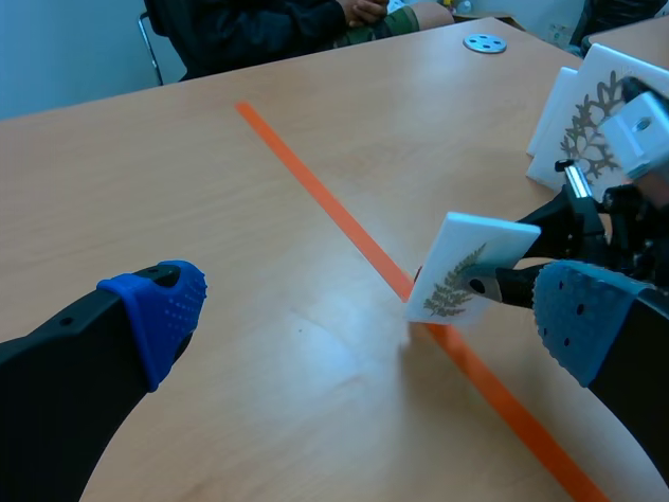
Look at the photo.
1. Find the depth of point (121, 322). Give it in cm.
8.4 cm
2. Does point (468, 136) lie farther from the camera than the small white fern card seen at (463, 266)?
yes
3. dist point (121, 322) to the small white fern card seen at (463, 266), in cm?
22.2 cm
4. Camera distance of point (139, 297), in cm?
8.7 cm
5. Give me the range from the camera to point (361, 109). Give it in cm.
54.5 cm
6. Say which is more distant from the camera: point (509, 326) or point (217, 176).
point (217, 176)
7. How far is point (500, 441) from where the picture was taken, in cm?
27.7 cm
